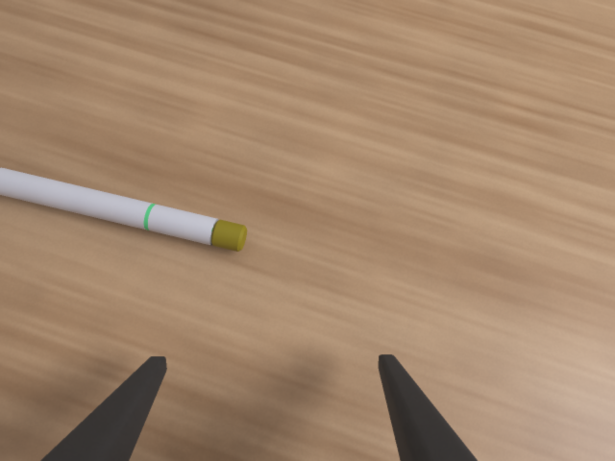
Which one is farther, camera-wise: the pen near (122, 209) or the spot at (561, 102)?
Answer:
spot at (561, 102)
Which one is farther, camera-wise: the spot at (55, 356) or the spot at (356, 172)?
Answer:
spot at (356, 172)
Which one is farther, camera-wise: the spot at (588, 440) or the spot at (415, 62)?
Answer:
spot at (415, 62)
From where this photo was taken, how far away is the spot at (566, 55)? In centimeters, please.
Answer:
23.0
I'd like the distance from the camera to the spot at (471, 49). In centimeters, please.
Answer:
22.8
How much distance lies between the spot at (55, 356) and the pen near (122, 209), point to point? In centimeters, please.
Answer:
5.7
